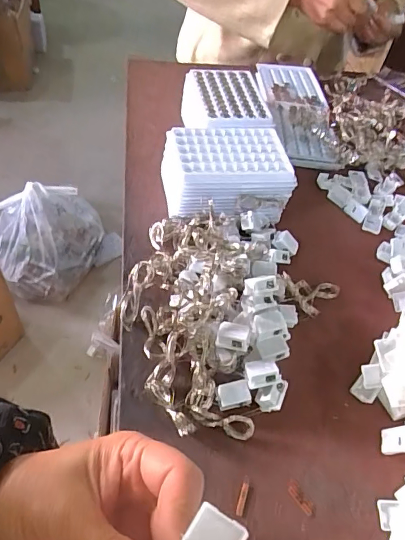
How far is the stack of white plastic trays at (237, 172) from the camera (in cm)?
50.0
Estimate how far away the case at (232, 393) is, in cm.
36.2
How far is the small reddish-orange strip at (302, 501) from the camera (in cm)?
32.5
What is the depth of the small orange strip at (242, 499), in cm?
32.5
